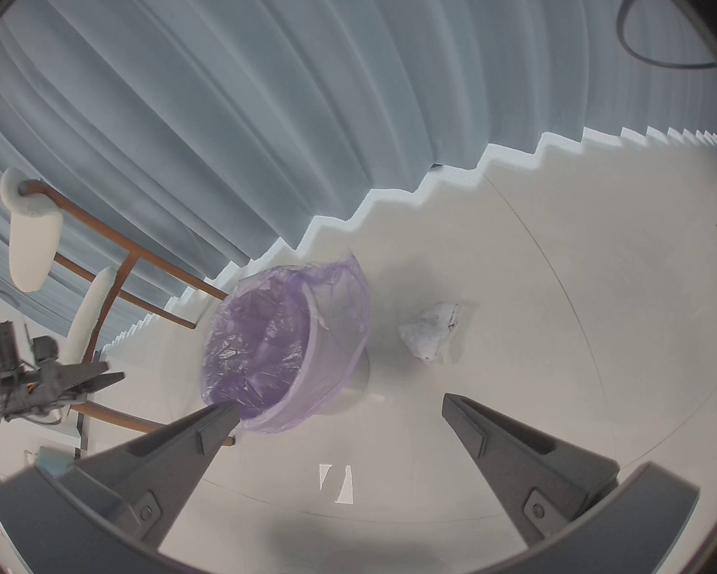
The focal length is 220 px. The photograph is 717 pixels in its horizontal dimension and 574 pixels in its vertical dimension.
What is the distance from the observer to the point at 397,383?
40.4 centimetres

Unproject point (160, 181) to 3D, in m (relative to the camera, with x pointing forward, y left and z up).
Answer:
(0.437, 0.533, 0.294)

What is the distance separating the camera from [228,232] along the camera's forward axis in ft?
2.109

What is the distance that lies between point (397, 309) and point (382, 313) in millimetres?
35

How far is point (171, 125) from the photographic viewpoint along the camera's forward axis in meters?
0.321

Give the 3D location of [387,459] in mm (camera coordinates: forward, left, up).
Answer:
(337, -58, -309)

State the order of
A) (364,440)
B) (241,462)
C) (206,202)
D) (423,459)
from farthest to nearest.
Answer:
(206,202) > (241,462) > (364,440) > (423,459)

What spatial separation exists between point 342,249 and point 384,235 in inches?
5.05

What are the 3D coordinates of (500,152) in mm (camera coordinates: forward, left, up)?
(569, -447, 417)

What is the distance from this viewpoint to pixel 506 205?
48.7 cm

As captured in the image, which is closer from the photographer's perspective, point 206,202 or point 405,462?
point 405,462

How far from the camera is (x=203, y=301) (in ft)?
2.816

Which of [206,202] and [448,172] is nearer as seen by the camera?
[206,202]

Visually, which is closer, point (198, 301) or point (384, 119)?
point (384, 119)

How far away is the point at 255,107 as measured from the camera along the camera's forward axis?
0.387 metres

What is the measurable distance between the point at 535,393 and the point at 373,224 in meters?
0.561

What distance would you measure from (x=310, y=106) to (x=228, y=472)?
37.50 inches

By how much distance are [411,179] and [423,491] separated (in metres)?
0.692

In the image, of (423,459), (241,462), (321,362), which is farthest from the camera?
(241,462)

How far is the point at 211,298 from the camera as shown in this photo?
840 mm

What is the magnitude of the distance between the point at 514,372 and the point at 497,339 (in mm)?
66

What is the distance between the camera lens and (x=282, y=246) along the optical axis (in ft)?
2.563

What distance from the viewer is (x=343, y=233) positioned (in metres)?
0.679
